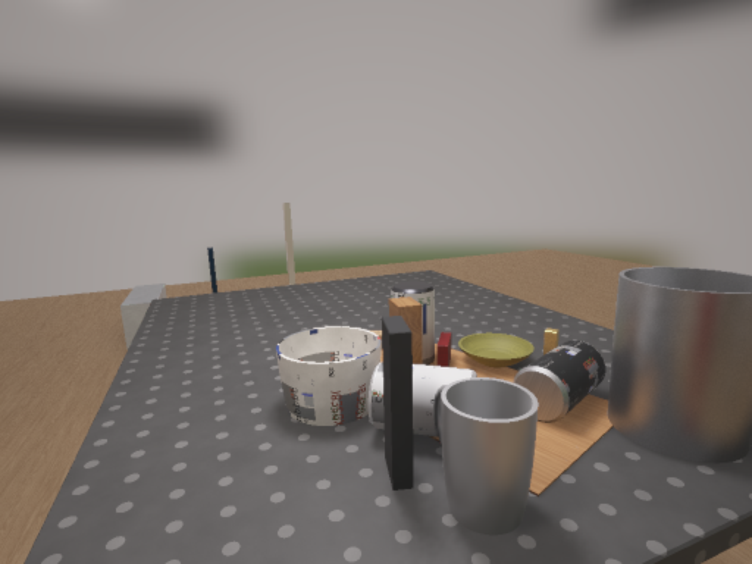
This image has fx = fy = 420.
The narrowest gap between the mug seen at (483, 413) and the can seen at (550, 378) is 116mm.
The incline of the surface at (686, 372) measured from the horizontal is 89°.
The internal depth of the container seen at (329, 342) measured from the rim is 78mm.
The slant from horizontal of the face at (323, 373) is 88°.
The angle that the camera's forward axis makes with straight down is 78°.
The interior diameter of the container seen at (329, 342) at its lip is 123mm.
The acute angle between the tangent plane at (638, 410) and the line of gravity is 1°.
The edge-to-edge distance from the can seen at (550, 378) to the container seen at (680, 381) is 15mm.
